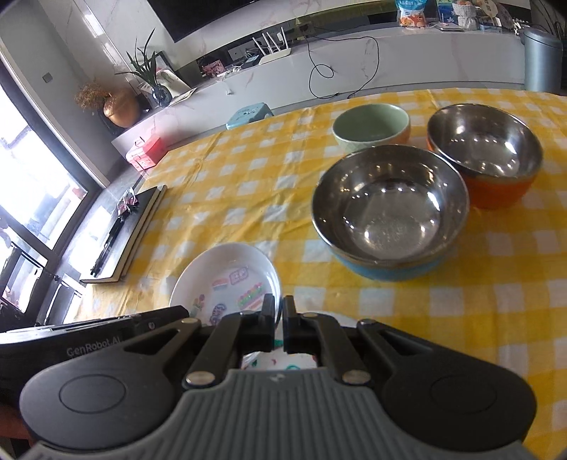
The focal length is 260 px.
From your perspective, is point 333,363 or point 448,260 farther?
point 448,260

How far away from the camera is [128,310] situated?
0.325 metres

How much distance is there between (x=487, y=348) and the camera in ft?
0.471

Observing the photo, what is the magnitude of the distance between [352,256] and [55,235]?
2702 mm

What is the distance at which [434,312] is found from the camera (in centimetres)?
18.2

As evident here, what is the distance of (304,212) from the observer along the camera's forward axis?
0.304m

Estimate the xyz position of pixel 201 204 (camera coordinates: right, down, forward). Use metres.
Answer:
(-0.120, -0.053, 0.399)

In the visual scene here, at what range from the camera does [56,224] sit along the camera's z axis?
2.031 metres

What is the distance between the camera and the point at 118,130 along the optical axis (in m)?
1.843

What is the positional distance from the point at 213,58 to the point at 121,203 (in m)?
1.538

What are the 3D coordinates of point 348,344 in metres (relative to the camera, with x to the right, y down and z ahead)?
(0.020, 0.031, 0.072)

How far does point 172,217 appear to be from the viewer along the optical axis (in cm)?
41.6

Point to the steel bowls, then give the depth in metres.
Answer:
[389, 208], 0.212 metres

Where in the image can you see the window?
(32,197)

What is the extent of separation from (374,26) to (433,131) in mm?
1494

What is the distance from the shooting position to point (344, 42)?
1.048m

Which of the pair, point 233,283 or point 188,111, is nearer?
point 233,283

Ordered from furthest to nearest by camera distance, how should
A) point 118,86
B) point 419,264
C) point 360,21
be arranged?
point 118,86
point 360,21
point 419,264

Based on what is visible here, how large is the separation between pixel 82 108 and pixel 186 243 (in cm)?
224.0
